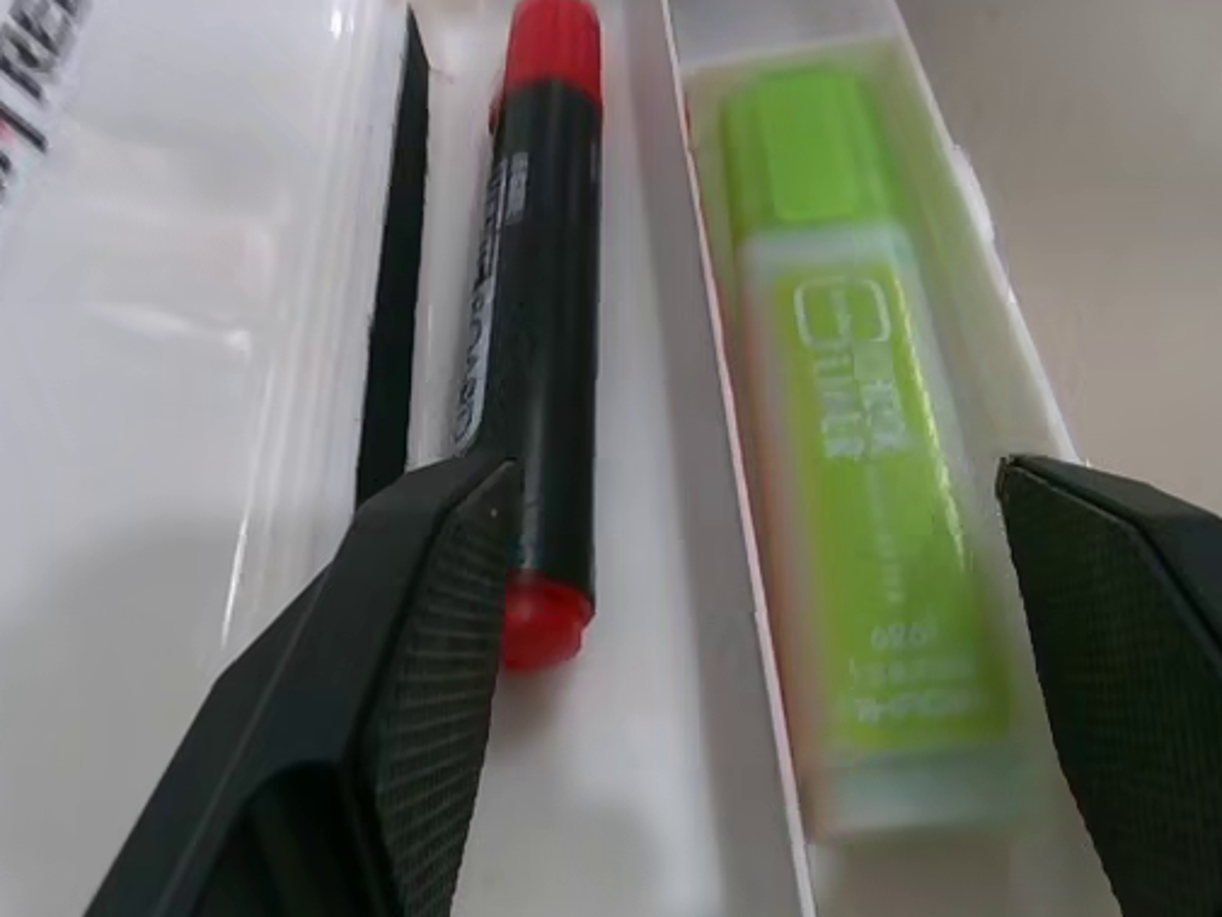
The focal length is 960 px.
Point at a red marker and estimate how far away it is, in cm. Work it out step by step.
Position in the image: (531, 376)
Edges: (470, 326), (595, 329)
Size in the image = √((595 − 470)² + (329 − 326)²) = 125 px
Real size ≈ 1.7 cm
Distance from the camera = focal length × real size ÷ size in the image = 960 × 1.7 ÷ 125 = 13.1 cm
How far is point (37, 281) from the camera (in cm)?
10.4
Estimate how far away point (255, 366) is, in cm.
12.4
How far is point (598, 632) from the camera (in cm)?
11.9
